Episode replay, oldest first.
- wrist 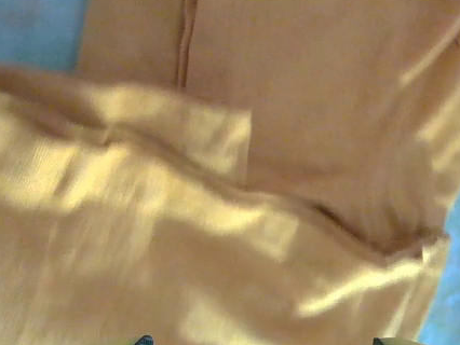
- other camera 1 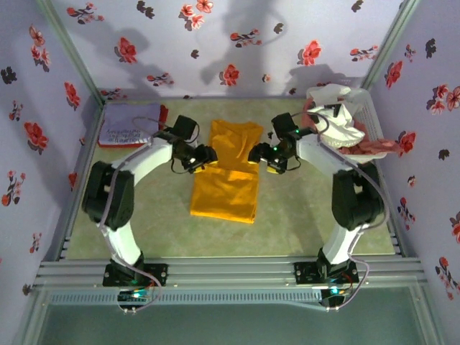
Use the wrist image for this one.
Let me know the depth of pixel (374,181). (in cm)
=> 18.9 centimeters
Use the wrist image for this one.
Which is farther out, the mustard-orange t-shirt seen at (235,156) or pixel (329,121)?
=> pixel (329,121)
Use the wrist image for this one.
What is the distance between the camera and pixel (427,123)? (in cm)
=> 19.4 centimeters
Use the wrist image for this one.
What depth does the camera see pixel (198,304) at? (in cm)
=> 16.2 centimeters
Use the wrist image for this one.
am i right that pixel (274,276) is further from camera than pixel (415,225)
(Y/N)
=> N
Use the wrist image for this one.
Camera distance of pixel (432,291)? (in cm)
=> 24.1 centimeters
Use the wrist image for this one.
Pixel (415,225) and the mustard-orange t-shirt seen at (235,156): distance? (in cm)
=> 12.2 centimeters
